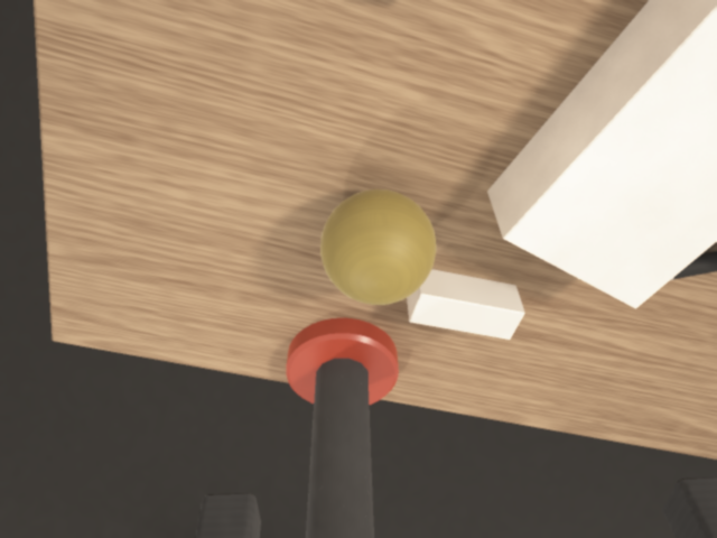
Which of the ball at column 378, row 247 and the battery at column 699, row 266 is at the greater distance from the camera? Answer: battery
Estimate the camera's range to the block at column 466, row 305. Answer in m. Just the number. Answer: 0.411
How far does the box at column 625, row 159 lie from the point of view of this shot in m? Just the number. Answer: 0.315
Work out how far the surface at column 147, row 454 is from the camera's viewpoint. Answer in m. Just the number. Answer: 1.787
Out of the surface at column 630, row 187 and the surface at column 84, row 350, which one is the farther away? Answer: surface at column 84, row 350
How far into the scene is the surface at column 443, row 364, counting from the camera in m? Just the number. Answer: 0.495
Guess how far the surface at column 441, row 433 is from the lens. Answer in m. Just the number. Answer: 1.729
